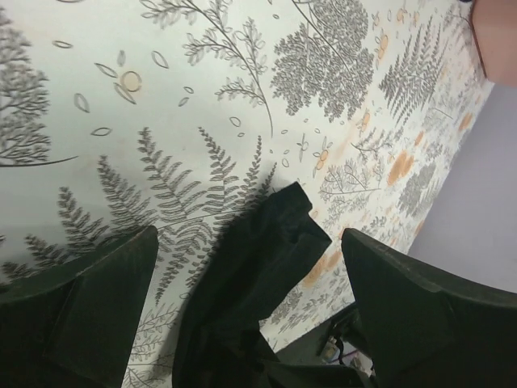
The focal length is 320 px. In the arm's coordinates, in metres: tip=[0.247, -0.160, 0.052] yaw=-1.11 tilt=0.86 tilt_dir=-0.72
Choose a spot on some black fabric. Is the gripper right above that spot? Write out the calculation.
Black fabric: at (271, 246)
Where the gripper would land: (200, 205)
Gap right in the picture ~ 0.039 m
Gap up in the picture ~ -0.043 m
Picture right, in the arm's axes = (cos(yaw), sin(yaw)) = (cos(-1.11), sin(-1.11)) = (0.445, -0.896)
Picture up, in the arm's axes = (-sin(yaw), cos(yaw)) = (0.896, 0.445)
Move = gap right * picture right + gap up * picture up = 0.039 * (0.445, -0.896) + (-0.043) * (0.896, 0.445) = (-0.021, -0.054) m
Target = tip + move = (0.247, -0.160) + (-0.021, -0.054) = (0.226, -0.214) m
Length of the move = sqrt((-0.021)**2 + (-0.054)**2) = 0.058 m
Lined up (within 0.02 m)? 0.058 >= 0.02, so no
